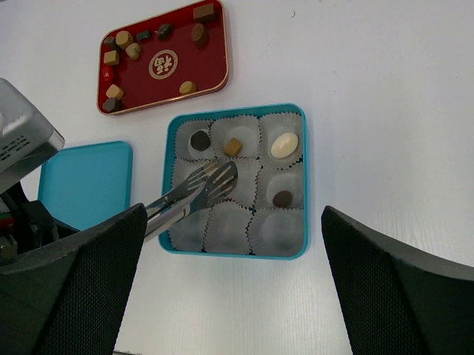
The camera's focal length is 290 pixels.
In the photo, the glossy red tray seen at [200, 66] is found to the left of the gripper.
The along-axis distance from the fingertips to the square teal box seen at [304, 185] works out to 0.123 m.
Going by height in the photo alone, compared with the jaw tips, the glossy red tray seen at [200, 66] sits higher.
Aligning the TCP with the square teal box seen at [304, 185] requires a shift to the right.
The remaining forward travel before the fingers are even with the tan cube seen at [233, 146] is 0.207 m.
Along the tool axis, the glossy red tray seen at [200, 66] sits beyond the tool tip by 0.350 m.
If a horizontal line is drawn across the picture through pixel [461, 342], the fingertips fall above it.
